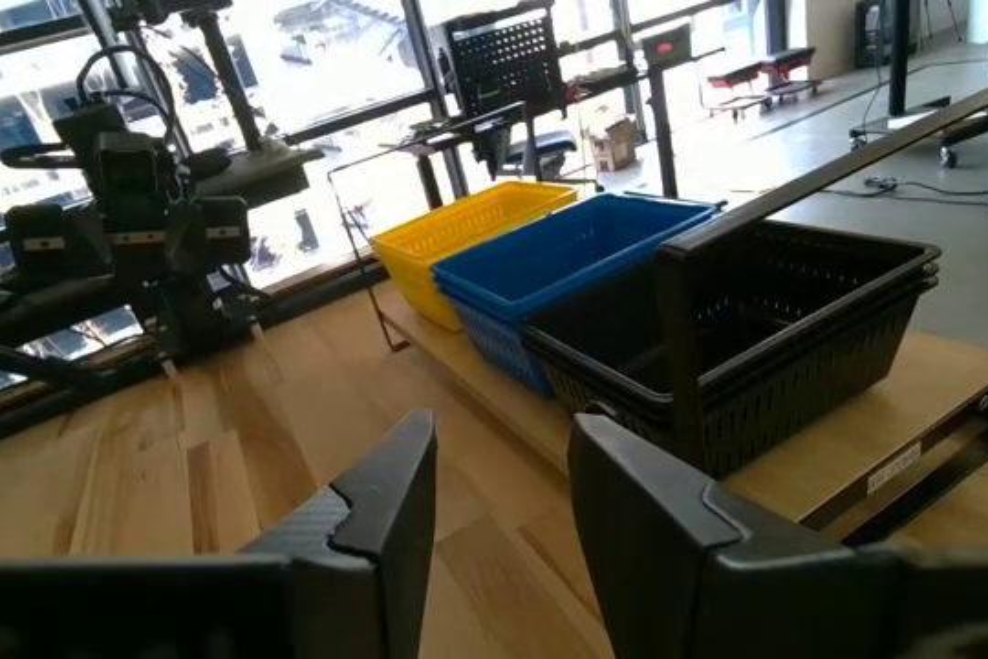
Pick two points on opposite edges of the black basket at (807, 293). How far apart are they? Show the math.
Real size ≈ 15.6 cm
Opposite edges: (608, 404), (937, 249)
Apparent size = sqrt((937 - 608)^2 + (404 - 249)^2) = 364 px
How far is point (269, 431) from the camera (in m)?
0.507
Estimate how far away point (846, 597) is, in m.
0.043
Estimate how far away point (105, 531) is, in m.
0.437
